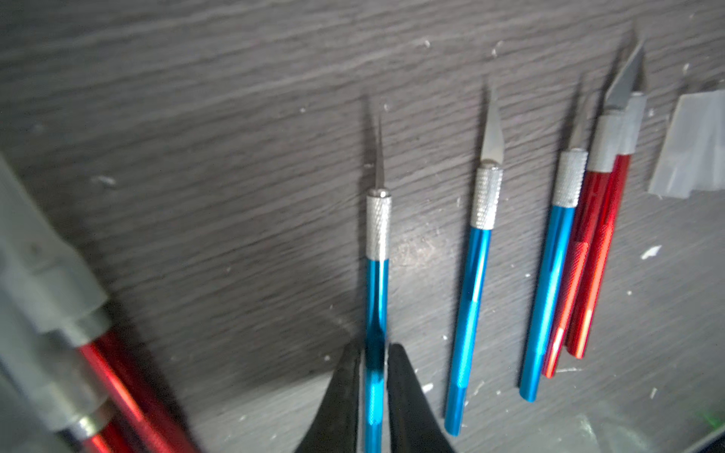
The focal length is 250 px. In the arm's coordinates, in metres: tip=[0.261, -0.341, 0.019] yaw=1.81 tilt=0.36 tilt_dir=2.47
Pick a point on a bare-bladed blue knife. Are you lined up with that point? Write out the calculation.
Bare-bladed blue knife: at (378, 275)
Where the gripper would land: (368, 361)
Gap right in the picture ≈ 0.003 m
Gap up in the picture ≈ 0.034 m
Picture right, in the arm's axes = (cos(yaw), sin(yaw)) = (cos(1.81), sin(1.81)) = (-0.237, 0.972)
Picture up, in the arm's axes = (-sin(yaw), cos(yaw)) = (-0.972, -0.237)
Move = gap right × picture right + gap up × picture up = 0.003 × (-0.237, 0.972) + 0.034 × (-0.972, -0.237) = (-0.034, -0.005) m
New position = tip + move = (0.261, -0.341) + (-0.034, -0.005) = (0.227, -0.346) m
Length of the move = √((-0.034)² + (-0.005)²) = 0.034 m
Lined up (within 0.02 m)? 0.034 ≥ 0.02, so no
